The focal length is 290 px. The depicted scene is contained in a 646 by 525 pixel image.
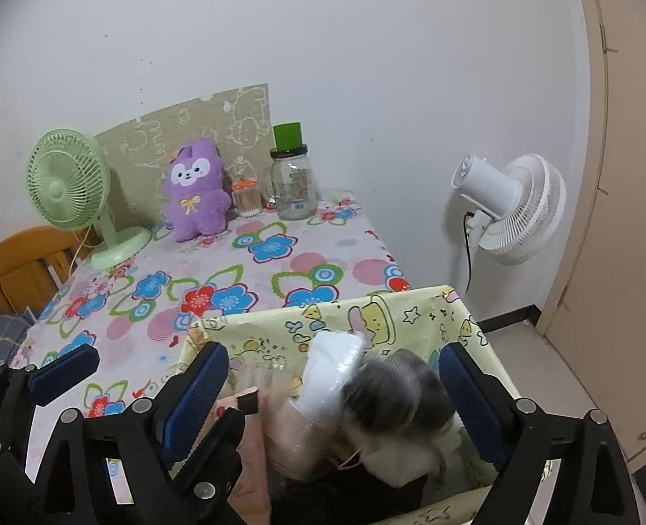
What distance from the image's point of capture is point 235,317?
0.198 metres

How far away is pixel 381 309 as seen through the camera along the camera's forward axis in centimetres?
20.3

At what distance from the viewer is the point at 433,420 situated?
130 millimetres

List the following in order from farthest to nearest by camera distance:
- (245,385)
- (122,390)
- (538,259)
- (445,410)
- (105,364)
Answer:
1. (538,259)
2. (105,364)
3. (122,390)
4. (245,385)
5. (445,410)

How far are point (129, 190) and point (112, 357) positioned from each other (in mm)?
502

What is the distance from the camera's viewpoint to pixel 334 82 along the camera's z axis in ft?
1.858

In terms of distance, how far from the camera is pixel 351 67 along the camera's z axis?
1.799 ft

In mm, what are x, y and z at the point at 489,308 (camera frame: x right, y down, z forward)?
(684, 189, 1036)

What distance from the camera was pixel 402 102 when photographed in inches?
23.73

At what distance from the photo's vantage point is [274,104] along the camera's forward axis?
0.579 m

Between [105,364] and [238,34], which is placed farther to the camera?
[238,34]

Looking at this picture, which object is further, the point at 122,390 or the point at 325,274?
the point at 325,274

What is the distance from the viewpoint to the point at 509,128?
2.129 feet

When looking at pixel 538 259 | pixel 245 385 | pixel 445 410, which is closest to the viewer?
pixel 445 410

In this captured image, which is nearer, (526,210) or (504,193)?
(526,210)

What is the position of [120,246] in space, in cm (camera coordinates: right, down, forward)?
(-46.5, -3.8, 54.4)

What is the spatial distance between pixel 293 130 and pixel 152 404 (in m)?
0.511

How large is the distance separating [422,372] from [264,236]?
1.435 feet

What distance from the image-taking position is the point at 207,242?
54.1 centimetres

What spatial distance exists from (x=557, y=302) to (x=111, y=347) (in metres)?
1.468

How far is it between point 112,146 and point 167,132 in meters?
0.168

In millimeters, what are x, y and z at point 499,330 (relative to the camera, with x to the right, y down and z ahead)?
(828, 317, 1149)

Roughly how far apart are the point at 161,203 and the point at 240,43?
44.0cm
